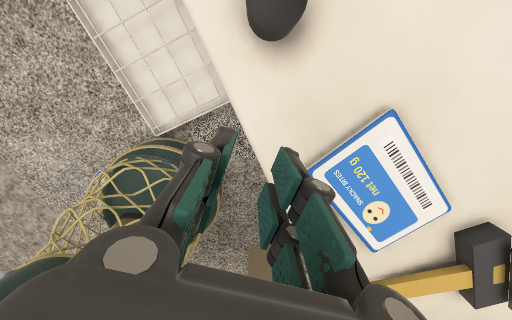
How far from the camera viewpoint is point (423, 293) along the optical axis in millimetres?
389

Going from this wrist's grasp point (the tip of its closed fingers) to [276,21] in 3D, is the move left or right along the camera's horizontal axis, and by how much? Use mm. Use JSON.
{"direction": "right", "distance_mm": 25}

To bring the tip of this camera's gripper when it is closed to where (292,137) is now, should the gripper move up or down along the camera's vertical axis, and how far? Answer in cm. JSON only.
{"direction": "up", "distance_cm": 4.7}

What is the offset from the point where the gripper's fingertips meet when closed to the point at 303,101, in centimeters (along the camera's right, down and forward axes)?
(7.1, -9.4, 14.5)

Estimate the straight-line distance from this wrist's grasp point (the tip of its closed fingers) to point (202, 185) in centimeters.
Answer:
6.5

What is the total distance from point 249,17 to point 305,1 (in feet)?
0.185

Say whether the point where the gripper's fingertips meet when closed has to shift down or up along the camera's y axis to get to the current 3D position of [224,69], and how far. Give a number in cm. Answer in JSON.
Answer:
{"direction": "up", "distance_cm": 13.1}

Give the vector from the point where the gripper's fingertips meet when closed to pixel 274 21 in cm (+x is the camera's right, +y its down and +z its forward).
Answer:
(2.3, -14.9, 6.6)

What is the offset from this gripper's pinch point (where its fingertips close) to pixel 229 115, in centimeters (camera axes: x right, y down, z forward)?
(-12.7, -23.6, 86.2)

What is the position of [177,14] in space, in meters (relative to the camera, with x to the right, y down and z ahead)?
(-0.324, -0.601, 0.821)

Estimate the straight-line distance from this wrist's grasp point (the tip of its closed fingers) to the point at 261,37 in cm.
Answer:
19.4

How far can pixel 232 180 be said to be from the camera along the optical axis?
1127mm

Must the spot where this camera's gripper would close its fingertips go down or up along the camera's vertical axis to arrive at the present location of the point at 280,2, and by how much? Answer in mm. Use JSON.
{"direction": "up", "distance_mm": 163}

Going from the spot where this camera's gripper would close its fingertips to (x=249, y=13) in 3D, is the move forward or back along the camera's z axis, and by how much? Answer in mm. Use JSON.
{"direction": "forward", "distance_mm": 65}

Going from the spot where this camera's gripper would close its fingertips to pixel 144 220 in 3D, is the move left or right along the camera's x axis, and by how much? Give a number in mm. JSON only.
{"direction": "left", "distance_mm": 22}

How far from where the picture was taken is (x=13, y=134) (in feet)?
3.324

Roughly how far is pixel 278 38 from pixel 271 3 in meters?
0.046

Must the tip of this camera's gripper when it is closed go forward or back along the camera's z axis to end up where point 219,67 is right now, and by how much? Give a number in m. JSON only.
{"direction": "forward", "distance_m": 0.129}

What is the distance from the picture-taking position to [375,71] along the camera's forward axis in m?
0.260
